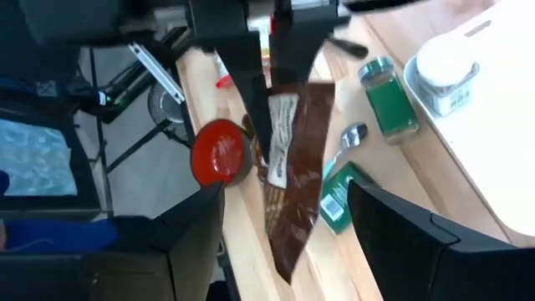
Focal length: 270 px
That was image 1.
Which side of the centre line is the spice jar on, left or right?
right
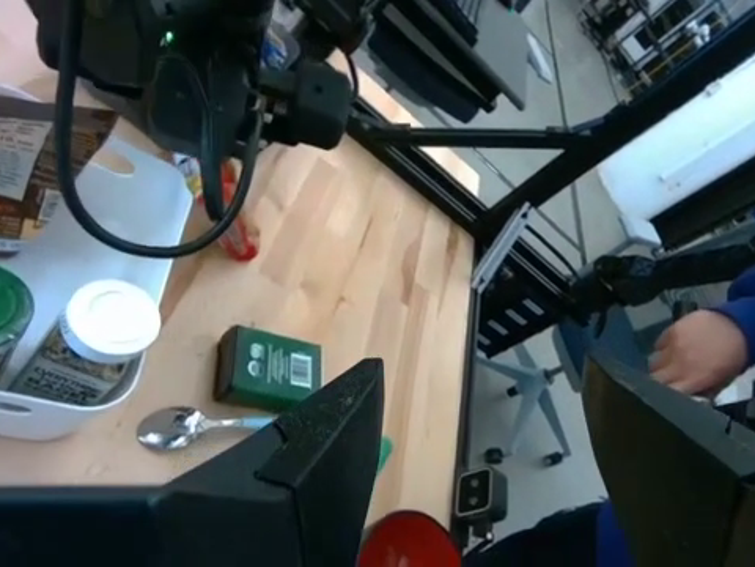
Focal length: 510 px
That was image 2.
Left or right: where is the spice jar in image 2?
left
